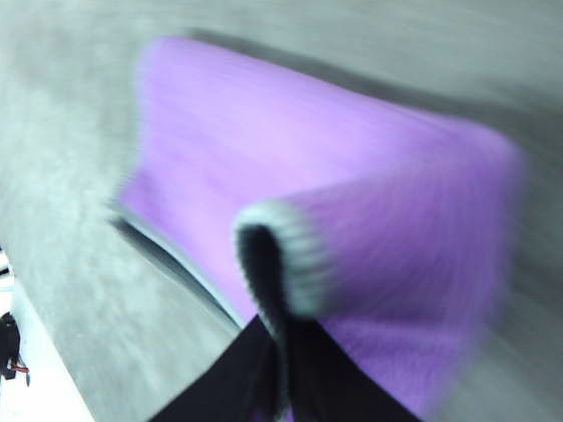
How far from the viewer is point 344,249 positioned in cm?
10.8

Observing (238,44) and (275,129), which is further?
(238,44)

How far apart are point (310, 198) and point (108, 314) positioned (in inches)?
9.93

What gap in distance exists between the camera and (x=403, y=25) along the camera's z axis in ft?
0.478

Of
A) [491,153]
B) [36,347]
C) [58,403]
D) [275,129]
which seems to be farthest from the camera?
[36,347]

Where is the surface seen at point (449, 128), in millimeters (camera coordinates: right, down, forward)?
(48, -24, 131)

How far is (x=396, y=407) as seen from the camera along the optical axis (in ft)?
0.247

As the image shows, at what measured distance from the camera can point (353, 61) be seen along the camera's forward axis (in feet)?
0.527

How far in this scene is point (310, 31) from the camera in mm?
176

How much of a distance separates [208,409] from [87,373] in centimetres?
32.7

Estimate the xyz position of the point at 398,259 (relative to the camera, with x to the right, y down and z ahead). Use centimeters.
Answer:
(3.0, 1.3, 11.8)

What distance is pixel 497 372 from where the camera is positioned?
123 mm

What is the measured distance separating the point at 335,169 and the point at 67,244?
1.011ft

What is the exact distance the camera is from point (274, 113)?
0.577 feet

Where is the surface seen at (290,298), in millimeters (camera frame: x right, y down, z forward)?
(2, 20, 102)

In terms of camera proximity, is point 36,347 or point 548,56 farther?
point 36,347

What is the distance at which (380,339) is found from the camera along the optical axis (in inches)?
4.89

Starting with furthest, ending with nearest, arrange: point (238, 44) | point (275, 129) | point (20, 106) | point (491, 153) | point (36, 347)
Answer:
point (20, 106) > point (36, 347) > point (238, 44) > point (275, 129) > point (491, 153)

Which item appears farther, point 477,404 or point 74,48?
point 74,48

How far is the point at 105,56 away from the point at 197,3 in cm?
12.4

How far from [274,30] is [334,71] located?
4.1 cm

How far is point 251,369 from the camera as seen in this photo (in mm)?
87
